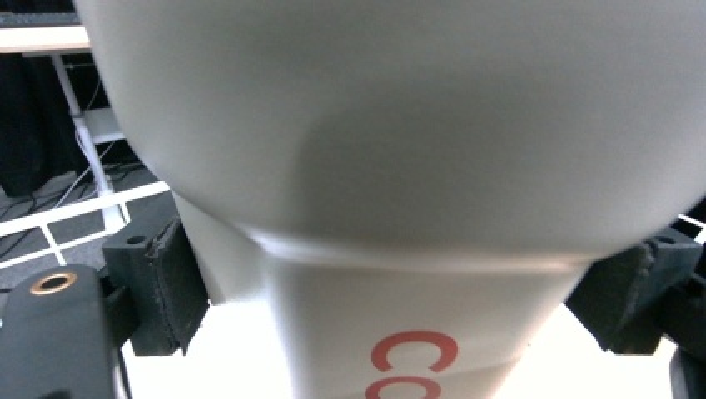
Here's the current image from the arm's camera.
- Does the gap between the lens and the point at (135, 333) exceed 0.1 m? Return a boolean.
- false
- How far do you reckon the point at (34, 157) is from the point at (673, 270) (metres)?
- about 2.09 m
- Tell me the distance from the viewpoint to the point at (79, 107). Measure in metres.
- about 1.45 m
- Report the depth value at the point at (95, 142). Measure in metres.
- about 1.52 m
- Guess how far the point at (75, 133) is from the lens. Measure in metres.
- about 1.54 m
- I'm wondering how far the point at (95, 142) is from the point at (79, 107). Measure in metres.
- about 0.15 m
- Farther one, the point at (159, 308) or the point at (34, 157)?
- the point at (34, 157)
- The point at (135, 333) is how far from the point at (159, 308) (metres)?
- about 0.01 m
